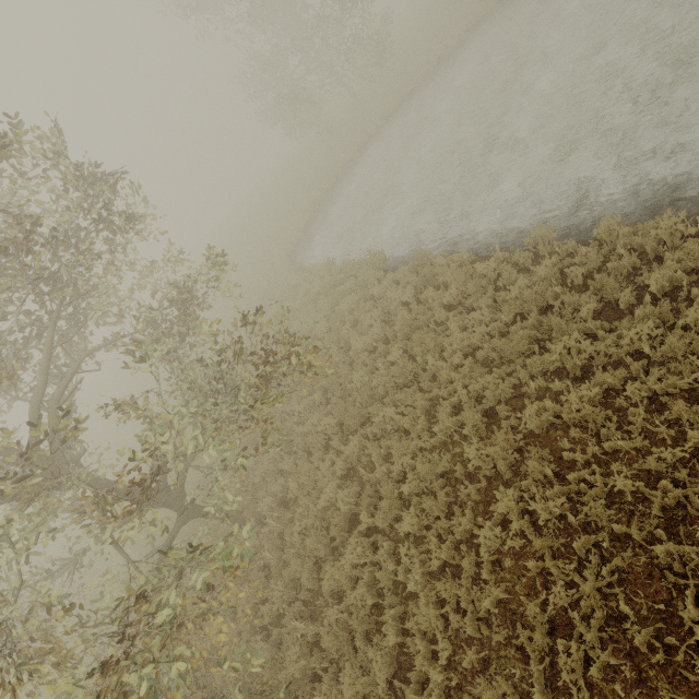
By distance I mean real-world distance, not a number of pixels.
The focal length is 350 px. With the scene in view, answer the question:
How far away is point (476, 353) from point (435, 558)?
4313 mm

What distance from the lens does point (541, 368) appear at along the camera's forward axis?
649 centimetres

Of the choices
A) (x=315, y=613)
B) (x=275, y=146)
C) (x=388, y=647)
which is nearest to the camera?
(x=388, y=647)

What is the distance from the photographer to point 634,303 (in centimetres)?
632

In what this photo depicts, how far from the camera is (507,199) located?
10625 millimetres

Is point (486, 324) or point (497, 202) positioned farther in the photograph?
point (497, 202)

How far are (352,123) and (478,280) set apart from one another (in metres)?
22.0

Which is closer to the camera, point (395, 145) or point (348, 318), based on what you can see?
point (348, 318)

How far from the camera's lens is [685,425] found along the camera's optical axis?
16.4 ft

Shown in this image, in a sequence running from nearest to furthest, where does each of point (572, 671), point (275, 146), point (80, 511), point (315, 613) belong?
point (572, 671)
point (80, 511)
point (315, 613)
point (275, 146)

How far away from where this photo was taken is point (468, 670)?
5.16m

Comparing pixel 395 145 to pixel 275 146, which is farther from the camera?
pixel 275 146

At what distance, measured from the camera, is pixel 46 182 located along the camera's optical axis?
5844mm

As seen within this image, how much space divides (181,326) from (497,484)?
9.05 metres

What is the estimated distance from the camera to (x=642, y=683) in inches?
159

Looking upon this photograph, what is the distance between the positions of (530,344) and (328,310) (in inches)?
309

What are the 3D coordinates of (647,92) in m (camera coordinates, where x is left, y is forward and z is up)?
(-7.86, 9.23, 6.80)

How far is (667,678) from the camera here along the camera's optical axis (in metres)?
3.95

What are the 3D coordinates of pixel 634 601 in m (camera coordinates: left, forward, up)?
(-3.60, 4.43, -3.19)

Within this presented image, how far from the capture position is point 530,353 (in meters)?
7.17

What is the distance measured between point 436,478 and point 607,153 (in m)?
9.31

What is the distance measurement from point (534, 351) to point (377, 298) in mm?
5933

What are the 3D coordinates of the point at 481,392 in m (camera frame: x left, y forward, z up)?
(-2.64, 7.00, -0.86)
